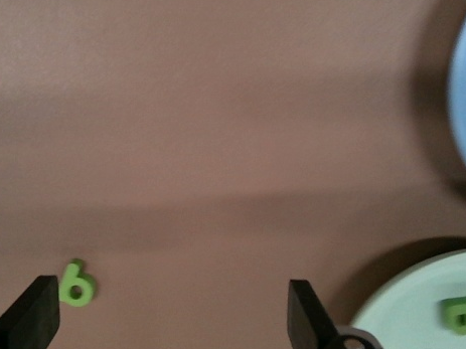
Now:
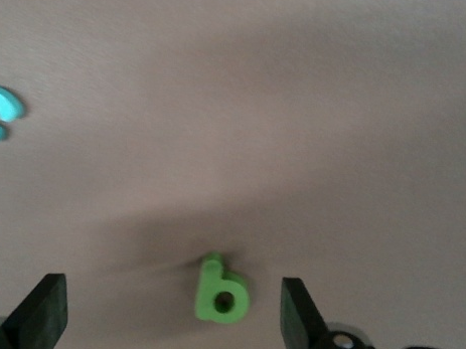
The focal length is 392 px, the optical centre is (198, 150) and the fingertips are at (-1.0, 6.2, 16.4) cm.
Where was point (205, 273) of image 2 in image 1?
[68, 271]
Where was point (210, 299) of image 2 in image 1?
[67, 288]
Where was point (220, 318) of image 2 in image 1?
[72, 302]
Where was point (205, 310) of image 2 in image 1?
[63, 295]
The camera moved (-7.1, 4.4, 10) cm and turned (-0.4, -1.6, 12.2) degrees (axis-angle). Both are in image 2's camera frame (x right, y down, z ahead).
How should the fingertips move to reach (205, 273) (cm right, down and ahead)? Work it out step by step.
Same point in image 1: (68, 271)
Lens distortion: small
Corrected for the turn = (68, 271) rotated by (0.4, 1.6, -12.2) degrees = (108, 290)
Shift in x = 108 - 205 = -97 px
Pixels from centre = 108 - 198 = -90 px
Depth = (focal length * move right - pixels from centre * move ahead) / shift = (392 * (-7.1) - (-90) * 10) / (-97) = (-2783.2 - (-900)) / (-97) = -1883.2 / (-97) = 19.4 cm
Right of the camera = (x - centre x) * depth / focal length = (205 - 198) * 19.4 / 392 = 0.3 cm
Down from the camera = (y - centre y) * depth / focal length = (273 - 150) * 19.4 / 392 = 6.1 cm
Offset = (right, down, depth) - fingertips = (0.3, 6.1, 19.4) - (-1.0, 6.2, 16.4) = (1.3, -0.1, 3.0) cm
Between the fingers? no
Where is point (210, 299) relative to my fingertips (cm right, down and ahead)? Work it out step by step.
Same point in image 1: (67, 288)
Lens distortion: small
Corrected for the turn = (67, 288) rotated by (0.4, 1.6, -12.2) degrees = (111, 307)
Shift in x = 111 - 210 = -99 px
Pixels from centre = 111 - 198 = -87 px
Depth = (focal length * move right - pixels from centre * move ahead) / shift = (392 * (-7.1) - (-87) * 10) / (-99) = (-2783.2 - (-870)) / (-99) = -1913.2 / (-99) = 19.3 cm
Right of the camera = (x - centre x) * depth / focal length = (210 - 198) * 19.3 / 392 = 0.6 cm
Down from the camera = (y - centre y) * depth / focal length = (299 - 150) * 19.3 / 392 = 7.3 cm
Offset = (right, down, depth) - fingertips = (0.6, 7.3, 19.3) - (-1.0, 6.2, 16.4) = (1.6, 1.1, 2.9) cm
Between the fingers? no
